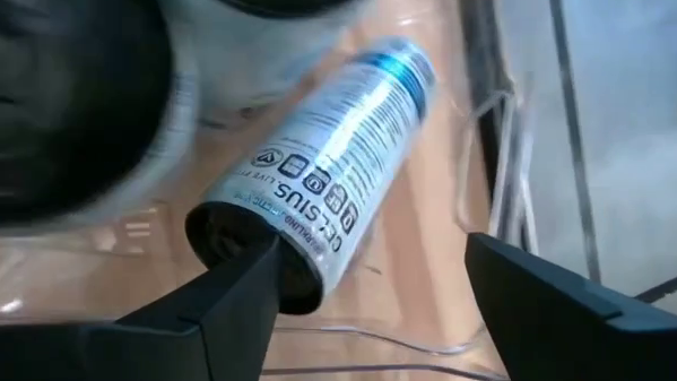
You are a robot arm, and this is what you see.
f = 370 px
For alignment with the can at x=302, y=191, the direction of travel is left.
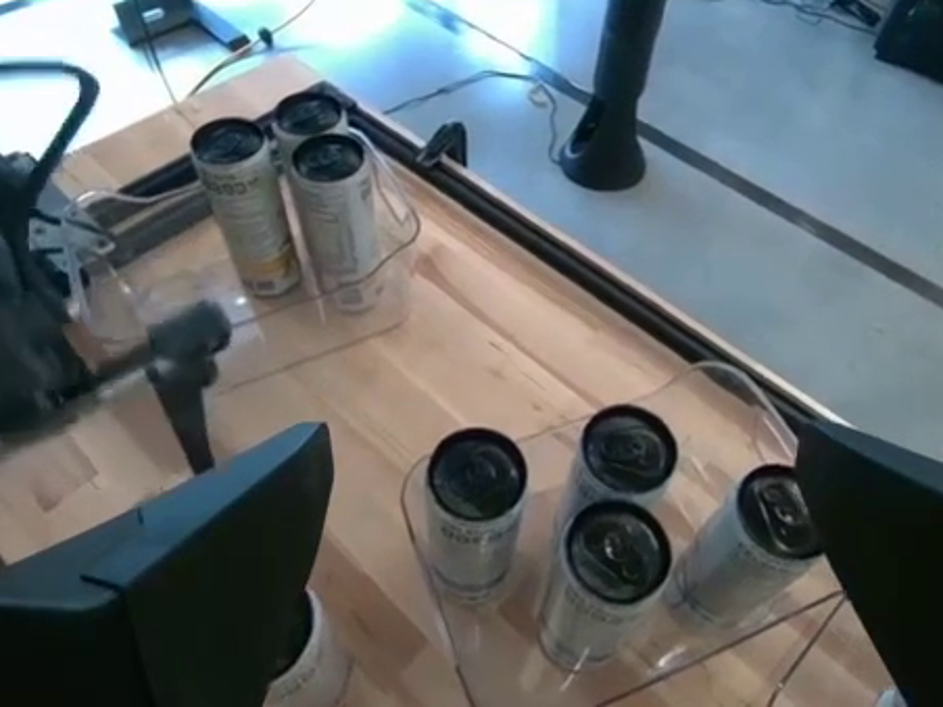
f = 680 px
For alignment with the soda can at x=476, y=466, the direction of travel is left.
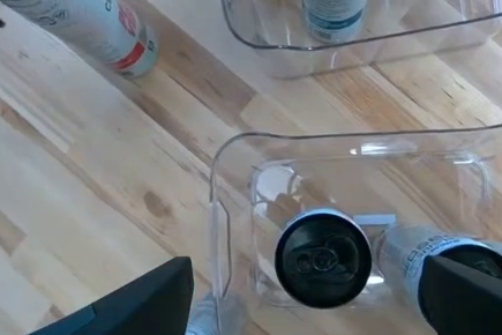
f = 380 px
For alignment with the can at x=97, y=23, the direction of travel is left.
